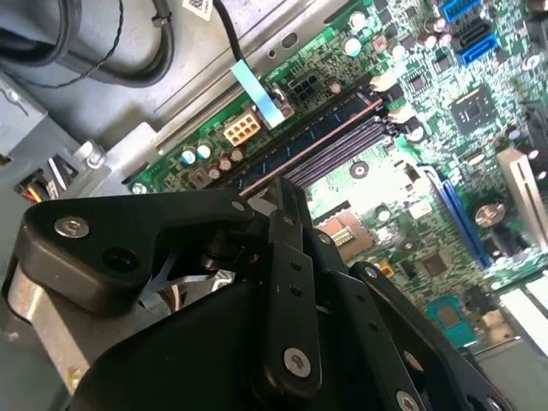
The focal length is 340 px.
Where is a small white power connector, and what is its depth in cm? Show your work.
Pixel: (241, 130)
Endpoints: (227, 139), (257, 117)
Span in pixels = sqrt((257 - 227)^2 + (139 - 117)^2) = 37 px
Actual span ≈ 2.0 cm
Depth = focal length * actual span / span in pixels = 340 * 2.0 / 37 = 18.4 cm
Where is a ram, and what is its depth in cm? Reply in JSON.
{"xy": [317, 128], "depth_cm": 17.5}
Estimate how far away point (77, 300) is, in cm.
6.5
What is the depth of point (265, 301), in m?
0.08
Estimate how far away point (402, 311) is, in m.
0.10
